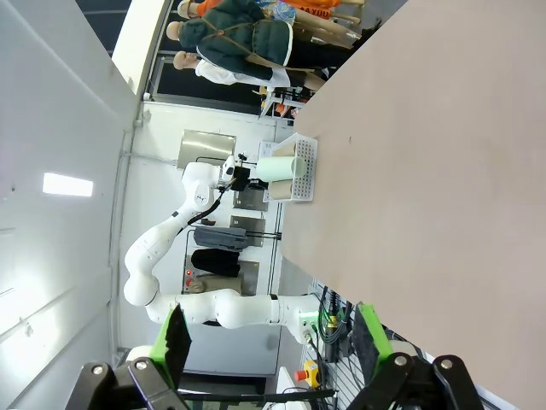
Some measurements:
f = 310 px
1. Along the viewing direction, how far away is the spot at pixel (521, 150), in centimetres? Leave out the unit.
24.7
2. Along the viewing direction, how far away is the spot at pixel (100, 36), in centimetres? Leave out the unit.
332.5
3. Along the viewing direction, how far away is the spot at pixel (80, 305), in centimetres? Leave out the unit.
268.2
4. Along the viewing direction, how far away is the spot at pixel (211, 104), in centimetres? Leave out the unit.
424.8
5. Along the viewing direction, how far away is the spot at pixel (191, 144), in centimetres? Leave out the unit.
420.8
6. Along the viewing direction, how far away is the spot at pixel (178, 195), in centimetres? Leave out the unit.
418.3
